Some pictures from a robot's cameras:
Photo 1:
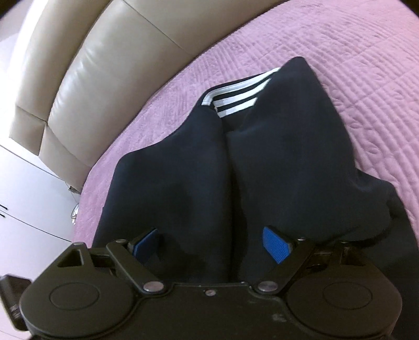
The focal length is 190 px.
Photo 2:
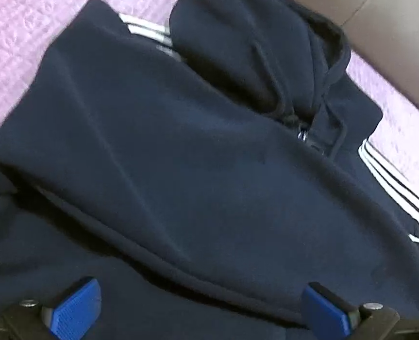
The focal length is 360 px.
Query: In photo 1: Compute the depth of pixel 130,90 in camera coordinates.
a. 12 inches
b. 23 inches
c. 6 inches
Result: b. 23 inches
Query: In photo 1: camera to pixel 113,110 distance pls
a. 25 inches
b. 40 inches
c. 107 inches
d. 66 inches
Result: a. 25 inches
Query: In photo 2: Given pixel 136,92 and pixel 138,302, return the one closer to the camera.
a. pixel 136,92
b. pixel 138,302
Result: b. pixel 138,302
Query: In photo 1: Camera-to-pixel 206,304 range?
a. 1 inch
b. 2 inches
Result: b. 2 inches
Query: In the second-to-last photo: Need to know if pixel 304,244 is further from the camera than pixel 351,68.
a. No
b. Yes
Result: a. No
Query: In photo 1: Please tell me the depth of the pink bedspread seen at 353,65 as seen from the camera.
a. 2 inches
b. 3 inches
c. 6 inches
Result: c. 6 inches
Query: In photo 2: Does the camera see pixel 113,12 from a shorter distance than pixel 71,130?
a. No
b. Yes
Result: a. No
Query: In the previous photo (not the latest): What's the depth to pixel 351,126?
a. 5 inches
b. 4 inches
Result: a. 5 inches
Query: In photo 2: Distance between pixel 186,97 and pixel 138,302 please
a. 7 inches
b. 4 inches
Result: a. 7 inches
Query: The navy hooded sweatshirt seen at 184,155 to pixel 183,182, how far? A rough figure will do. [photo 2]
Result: 1 inch.
